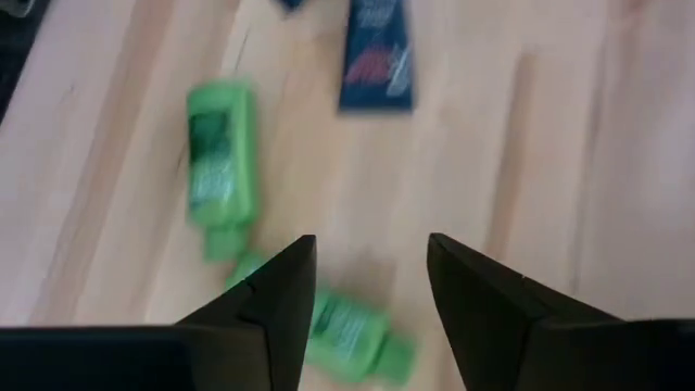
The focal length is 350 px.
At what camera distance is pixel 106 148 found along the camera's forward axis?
0.224 m

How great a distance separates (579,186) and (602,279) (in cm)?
4.9

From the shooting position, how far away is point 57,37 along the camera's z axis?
24.4 cm

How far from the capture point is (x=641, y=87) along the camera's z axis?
0.634 ft

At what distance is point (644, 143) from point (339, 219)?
6.67 inches

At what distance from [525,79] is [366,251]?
13.3 centimetres

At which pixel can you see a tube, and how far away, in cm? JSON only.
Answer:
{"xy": [378, 54], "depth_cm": 20.3}

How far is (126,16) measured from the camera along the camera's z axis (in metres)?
0.240

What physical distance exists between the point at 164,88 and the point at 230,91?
2.52 inches

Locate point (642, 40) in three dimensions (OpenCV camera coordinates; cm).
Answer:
(16.7, -8.6, 19.8)

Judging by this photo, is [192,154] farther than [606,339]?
Yes

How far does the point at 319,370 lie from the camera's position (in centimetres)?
18.6

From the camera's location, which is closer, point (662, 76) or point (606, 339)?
point (606, 339)

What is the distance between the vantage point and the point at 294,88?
21.6 cm

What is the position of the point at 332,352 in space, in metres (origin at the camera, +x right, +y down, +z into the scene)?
(-0.006, 0.073, 0.162)

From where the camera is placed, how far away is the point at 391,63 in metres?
0.203

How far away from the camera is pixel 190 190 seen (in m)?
0.187

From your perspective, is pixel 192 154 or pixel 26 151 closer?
pixel 192 154
